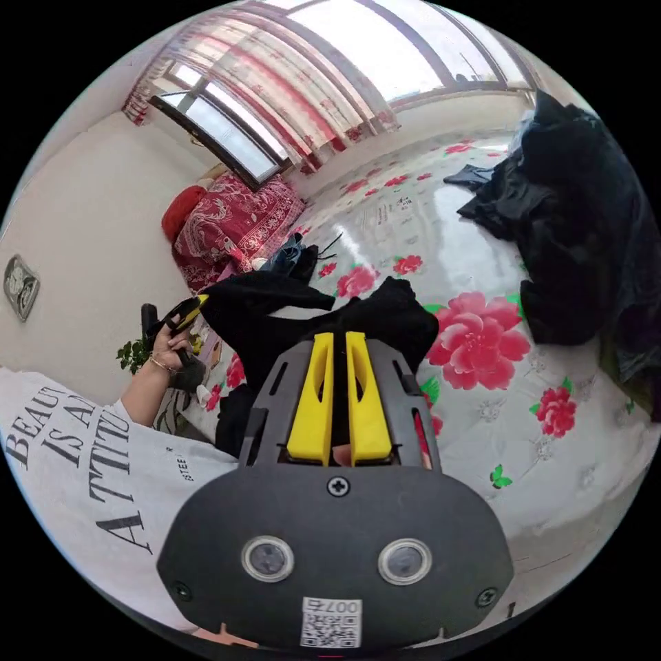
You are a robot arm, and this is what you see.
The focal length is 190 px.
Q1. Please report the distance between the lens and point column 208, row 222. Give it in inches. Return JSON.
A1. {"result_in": 40.8}

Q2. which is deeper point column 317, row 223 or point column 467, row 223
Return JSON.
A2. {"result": "point column 317, row 223"}

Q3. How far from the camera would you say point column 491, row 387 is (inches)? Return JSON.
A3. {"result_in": 10.3}

